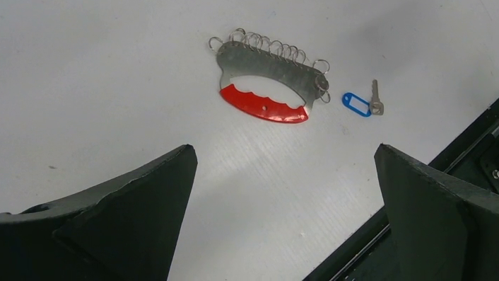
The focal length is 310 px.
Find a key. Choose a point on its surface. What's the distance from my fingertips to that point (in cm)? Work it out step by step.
Where the fingertips would meet: at (286, 152), depth: about 14.9 cm
Key: at (377, 107), depth: about 43.9 cm
Ahead = object depth - fingertip depth = 43.9 - 14.9 = 29.0 cm
Right of the fingertips: about 12.6 cm
Down from the fingertips: about -2.8 cm
Total distance = sqrt(ahead^2 + right^2 + down^2) = sqrt(29.0^2 + 12.6^2 + (-2.8)^2) = 31.7 cm
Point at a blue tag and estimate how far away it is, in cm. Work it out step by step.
Location: (353, 102)
Opposite edges: (343, 97), (370, 112)
Span in pixels = sqrt((370 - 343)^2 + (112 - 97)^2) = 31 px
True span: about 4.5 cm
Depth = focal length * true span / span in pixels = 310 * 4.5 / 31 = 45.0 cm
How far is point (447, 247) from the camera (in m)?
0.083
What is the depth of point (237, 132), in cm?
38.2
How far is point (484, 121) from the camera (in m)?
0.494
